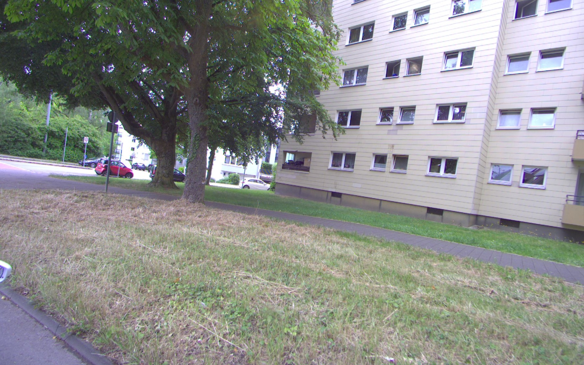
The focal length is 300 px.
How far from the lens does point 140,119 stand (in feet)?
61.1

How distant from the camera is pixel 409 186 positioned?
53.5 feet

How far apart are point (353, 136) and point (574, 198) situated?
10.8 m

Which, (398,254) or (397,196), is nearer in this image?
(398,254)

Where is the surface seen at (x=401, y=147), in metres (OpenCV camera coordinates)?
(6.05, -2.31, 16.71)

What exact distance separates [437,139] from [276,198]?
9.72 m

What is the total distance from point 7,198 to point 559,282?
1186cm

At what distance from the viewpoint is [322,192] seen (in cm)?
2027

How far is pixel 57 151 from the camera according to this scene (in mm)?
37877

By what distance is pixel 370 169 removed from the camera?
17.9m

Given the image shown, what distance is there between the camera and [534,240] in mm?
11829

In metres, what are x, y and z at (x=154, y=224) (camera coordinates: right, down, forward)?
(-2.74, 0.64, 5.94)

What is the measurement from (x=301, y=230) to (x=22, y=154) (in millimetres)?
41799

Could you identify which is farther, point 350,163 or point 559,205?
point 350,163

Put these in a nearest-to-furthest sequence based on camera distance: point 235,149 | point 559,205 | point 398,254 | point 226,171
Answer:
point 398,254, point 559,205, point 235,149, point 226,171

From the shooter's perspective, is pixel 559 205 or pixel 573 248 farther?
pixel 559 205

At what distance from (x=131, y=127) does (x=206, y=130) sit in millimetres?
8761

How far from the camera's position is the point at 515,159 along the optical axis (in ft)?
47.4

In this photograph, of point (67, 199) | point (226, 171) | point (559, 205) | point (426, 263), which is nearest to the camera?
point (426, 263)

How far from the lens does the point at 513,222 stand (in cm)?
1453

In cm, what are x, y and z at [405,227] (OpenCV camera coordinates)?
(406, 128, 1085)

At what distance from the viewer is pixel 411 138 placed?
16382 mm

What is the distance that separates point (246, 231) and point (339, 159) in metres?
14.9
